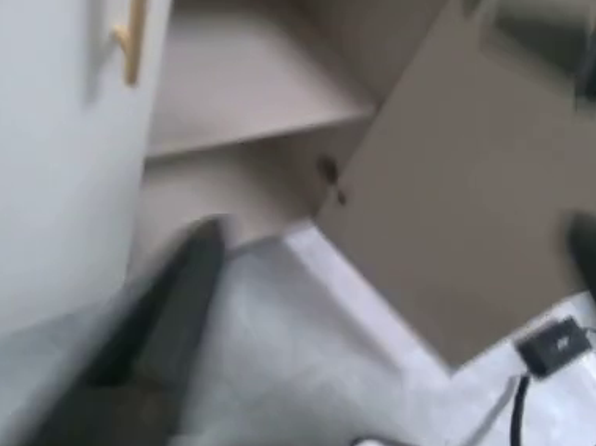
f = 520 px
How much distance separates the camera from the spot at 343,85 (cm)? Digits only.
80.3
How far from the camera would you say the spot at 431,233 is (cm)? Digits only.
80.2
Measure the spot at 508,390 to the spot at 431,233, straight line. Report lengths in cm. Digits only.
52.0
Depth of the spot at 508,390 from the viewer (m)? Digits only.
1.079
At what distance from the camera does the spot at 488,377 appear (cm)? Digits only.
107.8
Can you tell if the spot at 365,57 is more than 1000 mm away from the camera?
No
